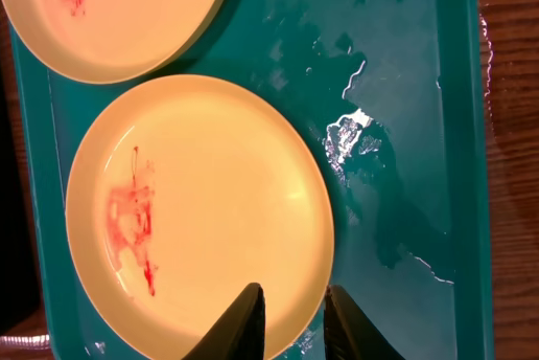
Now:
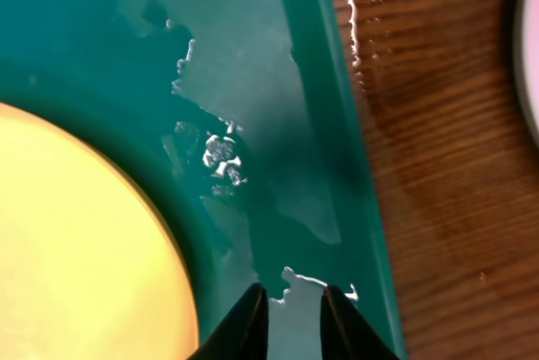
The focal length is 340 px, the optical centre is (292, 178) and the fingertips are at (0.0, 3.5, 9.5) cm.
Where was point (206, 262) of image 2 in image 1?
[343, 222]
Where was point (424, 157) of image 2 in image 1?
[535, 176]
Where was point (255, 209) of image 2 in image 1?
[386, 191]
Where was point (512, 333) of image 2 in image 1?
out of view
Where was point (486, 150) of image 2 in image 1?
out of view
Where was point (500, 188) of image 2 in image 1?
out of view
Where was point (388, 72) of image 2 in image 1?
[513, 104]
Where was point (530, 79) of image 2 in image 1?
out of view
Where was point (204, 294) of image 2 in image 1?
[340, 245]
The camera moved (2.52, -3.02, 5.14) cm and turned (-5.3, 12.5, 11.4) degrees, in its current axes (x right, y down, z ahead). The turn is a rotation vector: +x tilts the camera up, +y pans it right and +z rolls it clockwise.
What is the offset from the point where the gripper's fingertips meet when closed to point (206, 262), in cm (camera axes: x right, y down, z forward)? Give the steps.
In image 1: (343, 222)
Lens distortion: small
Corrected for the turn = (343, 222) rotated by (5.3, -12.5, -11.4) degrees = (273, 187)
Disparity in y = 187 - 262 = -75 px
Pixels from centre = 187 - 178 = 9 px
Depth = (focal length * move down - pixels from centre * move ahead) / disparity = (340 * (-3.02) - 9 * 5.14) / (-75) = (-1026.8 - 46.26) / (-75) = -1073.06 / (-75) = 14.3 cm
Right of the camera = (x - centre x) * depth / focal length = (206 - 292) * 14.3 / 340 = -3.6 cm
Down from the camera = (y - centre y) * depth / focal length = (262 - 178) * 14.3 / 340 = 3.5 cm
From the fingertips = (right, down, depth) - fingertips = (-3.6, 3.5, 14.3) - (0.0, 3.5, 9.5) = (-3.6, 0.0, 4.8) cm
Would closing now pinch that exact spot? no
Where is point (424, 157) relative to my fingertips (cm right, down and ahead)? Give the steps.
In image 1: (535, 176)
Lens distortion: small
Corrected for the turn = (535, 176) rotated by (5.3, -12.5, -11.4) degrees = (431, 110)
Disparity in y = 110 - 157 = -47 px
Pixels from centre = 110 - 178 = -68 px
Depth = (focal length * move down - pixels from centre * move ahead) / disparity = (340 * (-3.02) - (-68) * 5.14) / (-47) = (-1026.8 - (-349.52)) / (-47) = -677.28 / (-47) = 14.4 cm
Right of the camera = (x - centre x) * depth / focal length = (424 - 292) * 14.4 / 340 = 5.6 cm
Down from the camera = (y - centre y) * depth / focal length = (157 - 178) * 14.4 / 340 = -0.9 cm
From the fingertips = (right, down, depth) - fingertips = (5.6, -0.9, 14.4) - (0.0, 3.5, 9.5) = (5.6, -4.4, 4.9) cm
Would closing now pinch that exact spot? no
